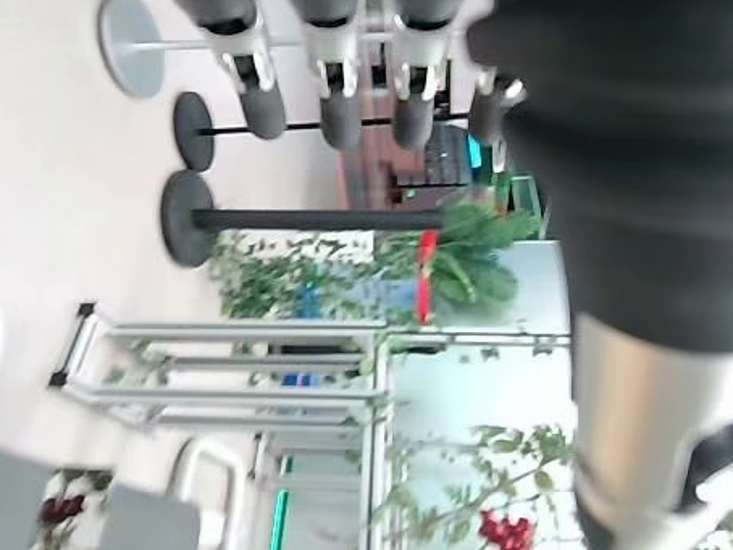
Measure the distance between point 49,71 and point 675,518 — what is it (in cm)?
120.0

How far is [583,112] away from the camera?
0.065 metres

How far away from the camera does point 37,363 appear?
93.4 cm

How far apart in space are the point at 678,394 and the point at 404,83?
0.424ft

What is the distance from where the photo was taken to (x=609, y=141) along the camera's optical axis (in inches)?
2.51

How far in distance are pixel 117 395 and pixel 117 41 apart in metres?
0.799

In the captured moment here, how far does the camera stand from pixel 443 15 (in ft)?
0.422

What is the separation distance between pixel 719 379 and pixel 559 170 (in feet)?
0.135

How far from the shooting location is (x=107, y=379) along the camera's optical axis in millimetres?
1046

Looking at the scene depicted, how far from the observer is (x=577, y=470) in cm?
10.7

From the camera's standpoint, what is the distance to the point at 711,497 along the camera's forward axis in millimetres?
90

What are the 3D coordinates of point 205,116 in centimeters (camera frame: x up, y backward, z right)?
(48.9, -159.4, -49.3)

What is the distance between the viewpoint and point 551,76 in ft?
0.215

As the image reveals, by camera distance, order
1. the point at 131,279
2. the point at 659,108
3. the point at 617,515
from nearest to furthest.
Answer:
the point at 659,108
the point at 617,515
the point at 131,279

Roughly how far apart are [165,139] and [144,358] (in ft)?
1.920

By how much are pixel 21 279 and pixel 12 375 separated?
6.37 inches

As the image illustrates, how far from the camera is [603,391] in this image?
3.52 inches

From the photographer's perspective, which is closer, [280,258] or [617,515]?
[617,515]

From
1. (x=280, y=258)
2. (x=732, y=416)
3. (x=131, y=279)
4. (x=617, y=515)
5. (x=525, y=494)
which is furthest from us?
(x=280, y=258)

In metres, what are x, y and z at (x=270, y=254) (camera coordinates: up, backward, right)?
(0.064, -1.528, -0.286)

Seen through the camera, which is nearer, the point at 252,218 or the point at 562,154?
the point at 562,154

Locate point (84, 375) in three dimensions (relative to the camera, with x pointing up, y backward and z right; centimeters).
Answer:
(-18.8, -99.0, -52.9)
